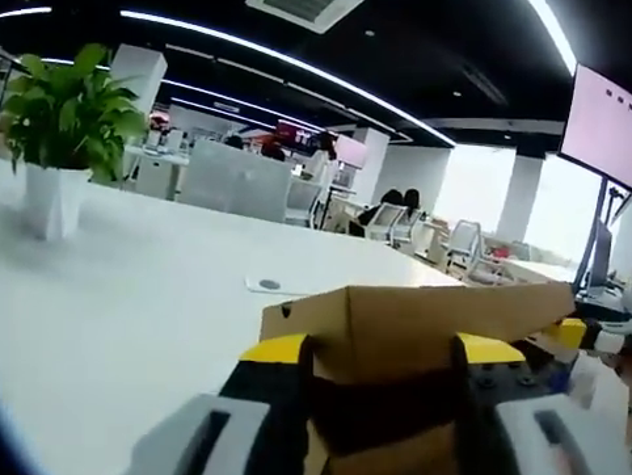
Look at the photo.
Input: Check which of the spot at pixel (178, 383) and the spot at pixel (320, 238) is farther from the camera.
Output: The spot at pixel (320, 238)
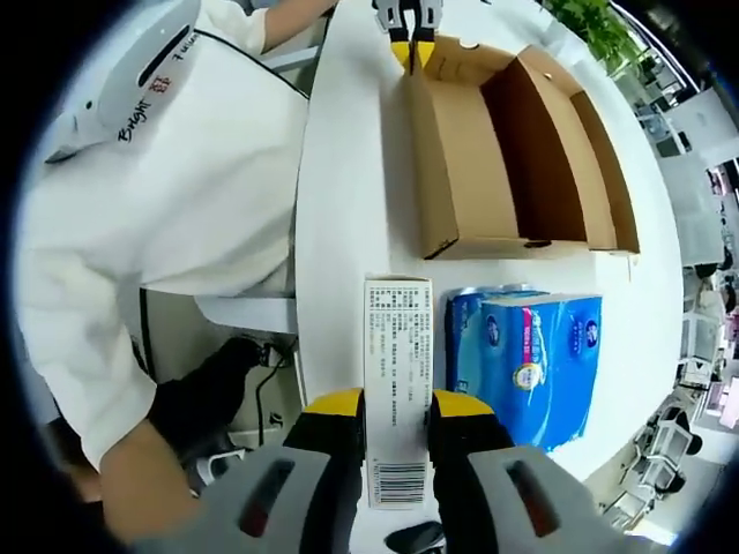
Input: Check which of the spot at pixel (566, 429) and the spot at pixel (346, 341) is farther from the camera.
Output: The spot at pixel (346, 341)
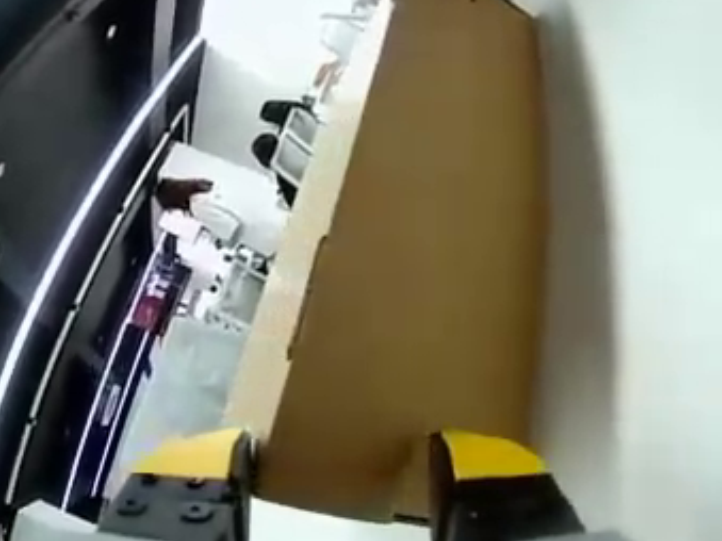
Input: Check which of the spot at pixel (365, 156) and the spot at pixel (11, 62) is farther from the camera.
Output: The spot at pixel (11, 62)
